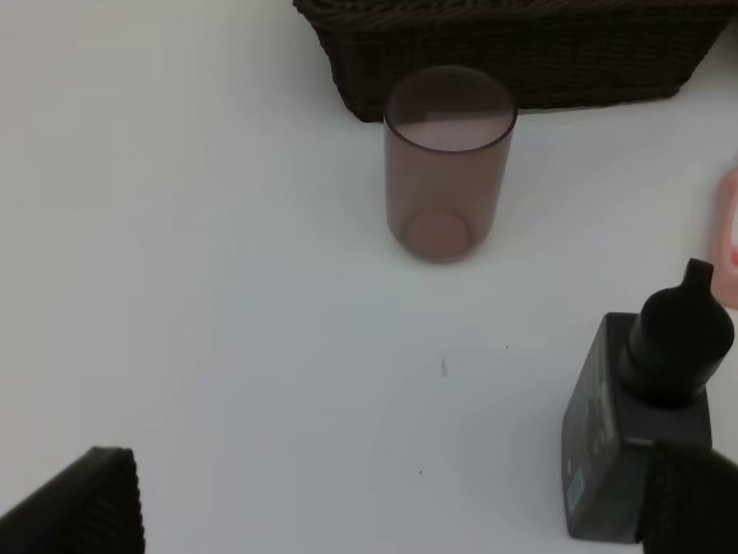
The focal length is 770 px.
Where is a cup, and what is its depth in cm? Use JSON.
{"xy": [450, 161], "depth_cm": 36.8}
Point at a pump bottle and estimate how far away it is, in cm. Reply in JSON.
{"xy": [643, 415], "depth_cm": 26.8}
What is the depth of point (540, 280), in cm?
43.3
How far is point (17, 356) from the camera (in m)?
0.405
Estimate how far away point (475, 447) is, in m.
0.369
